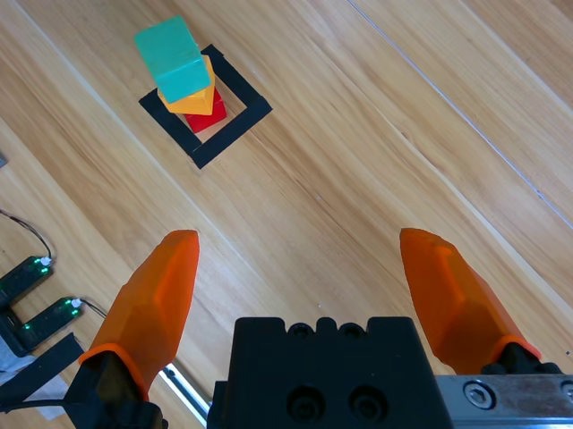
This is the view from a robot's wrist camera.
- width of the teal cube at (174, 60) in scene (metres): 0.04
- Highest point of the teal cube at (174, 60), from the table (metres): 0.12
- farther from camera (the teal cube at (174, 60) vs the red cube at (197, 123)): red cube
